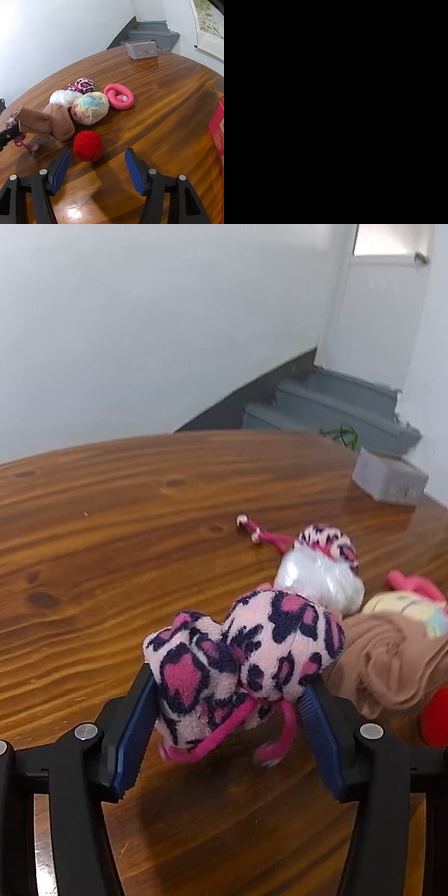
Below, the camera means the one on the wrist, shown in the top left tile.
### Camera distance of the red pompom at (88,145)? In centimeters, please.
12.3 cm

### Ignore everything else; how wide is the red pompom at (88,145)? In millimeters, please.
37 mm

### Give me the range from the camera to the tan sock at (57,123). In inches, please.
6.0 in

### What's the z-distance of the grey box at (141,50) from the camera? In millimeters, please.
314 mm

